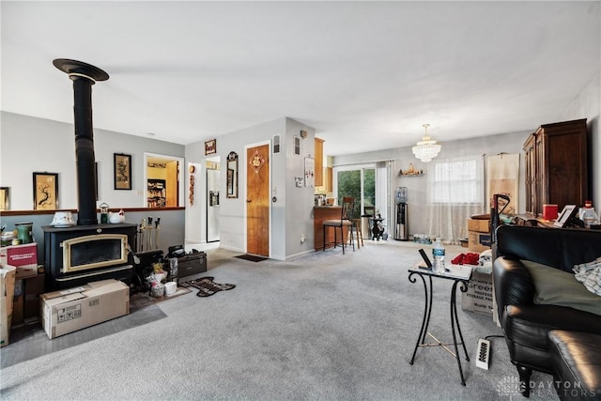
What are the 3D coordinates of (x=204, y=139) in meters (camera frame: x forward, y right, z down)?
(5.93, -2.21, -1.40)

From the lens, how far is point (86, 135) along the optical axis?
2.68 m

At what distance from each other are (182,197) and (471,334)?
240 inches

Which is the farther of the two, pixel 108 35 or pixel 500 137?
pixel 500 137

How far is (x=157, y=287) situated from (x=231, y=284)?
81 cm

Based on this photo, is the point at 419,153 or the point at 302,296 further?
the point at 419,153

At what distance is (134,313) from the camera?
7.88ft

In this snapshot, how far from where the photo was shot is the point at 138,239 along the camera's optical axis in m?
3.49

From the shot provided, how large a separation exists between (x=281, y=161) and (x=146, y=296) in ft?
8.91

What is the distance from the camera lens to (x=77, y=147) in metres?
2.65

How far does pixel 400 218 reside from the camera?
22.0 ft

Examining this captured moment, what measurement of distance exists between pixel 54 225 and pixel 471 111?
5542mm

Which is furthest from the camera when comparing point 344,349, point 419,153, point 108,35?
point 419,153

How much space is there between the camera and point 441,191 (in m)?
6.25

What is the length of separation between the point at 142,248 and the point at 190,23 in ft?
9.30

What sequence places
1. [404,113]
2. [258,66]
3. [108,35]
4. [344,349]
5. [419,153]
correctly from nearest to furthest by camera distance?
1. [344,349]
2. [108,35]
3. [258,66]
4. [404,113]
5. [419,153]

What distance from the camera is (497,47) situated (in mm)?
2336

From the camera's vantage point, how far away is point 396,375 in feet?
5.04

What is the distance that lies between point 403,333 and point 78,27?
11.6 feet

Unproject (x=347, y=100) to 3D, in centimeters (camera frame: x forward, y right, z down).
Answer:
(366, 67, -141)

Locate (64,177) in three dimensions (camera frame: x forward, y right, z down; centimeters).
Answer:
(457, -418, -42)

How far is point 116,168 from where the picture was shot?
520cm
